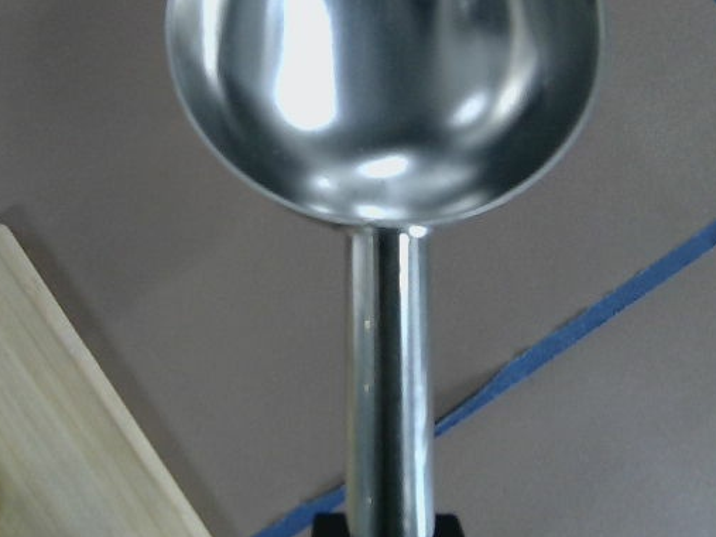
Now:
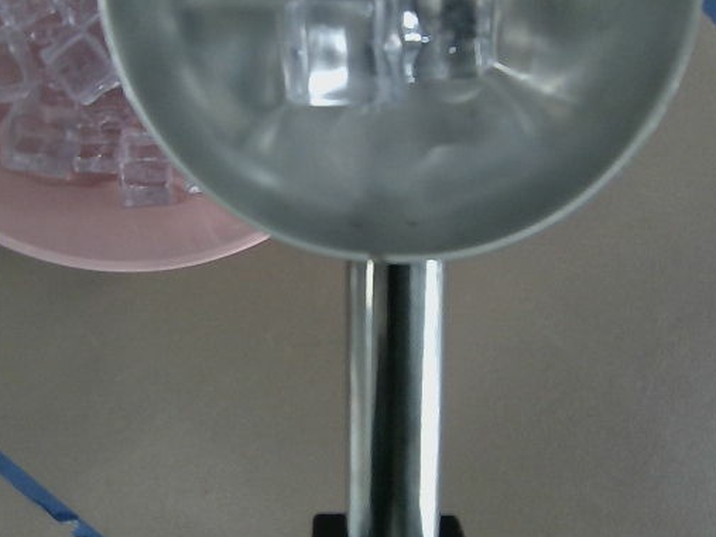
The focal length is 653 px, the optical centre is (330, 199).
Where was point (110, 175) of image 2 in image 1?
out of view
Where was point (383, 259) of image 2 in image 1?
moved
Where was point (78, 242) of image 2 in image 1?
out of view
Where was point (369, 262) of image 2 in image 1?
moved
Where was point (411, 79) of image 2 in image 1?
out of view
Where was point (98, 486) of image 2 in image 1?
out of view
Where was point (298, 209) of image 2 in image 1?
moved
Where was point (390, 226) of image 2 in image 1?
moved
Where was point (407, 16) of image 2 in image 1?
out of view
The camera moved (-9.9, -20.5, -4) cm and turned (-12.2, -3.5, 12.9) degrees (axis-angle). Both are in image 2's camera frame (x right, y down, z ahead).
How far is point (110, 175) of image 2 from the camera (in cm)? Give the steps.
In image 1: out of view, so can't triangulate
Estimated depth: about 26.3 cm
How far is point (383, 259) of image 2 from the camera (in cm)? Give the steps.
In image 1: it moved, so can't triangulate
Estimated depth: about 10.7 cm
